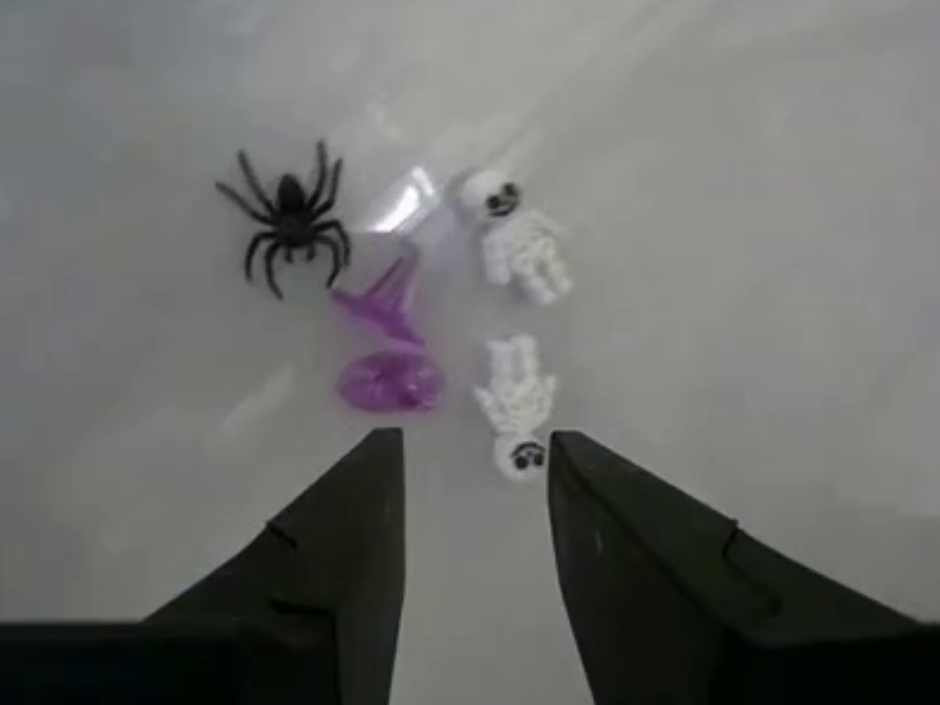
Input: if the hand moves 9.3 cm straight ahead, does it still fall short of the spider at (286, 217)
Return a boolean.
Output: false
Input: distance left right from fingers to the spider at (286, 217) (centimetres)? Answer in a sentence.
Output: The left/right gap between the gripper fingers and the spider at (286, 217) measures 3.7 cm to the left.
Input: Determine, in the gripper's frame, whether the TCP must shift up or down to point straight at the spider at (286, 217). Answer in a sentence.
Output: For pointing at the spider at (286, 217), the required vertical shift in gripper coordinates is up.
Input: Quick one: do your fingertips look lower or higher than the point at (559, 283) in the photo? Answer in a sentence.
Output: The fingertips are lower in the photo.
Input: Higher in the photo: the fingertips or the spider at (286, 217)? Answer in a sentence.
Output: The spider at (286, 217) is higher in the photo.
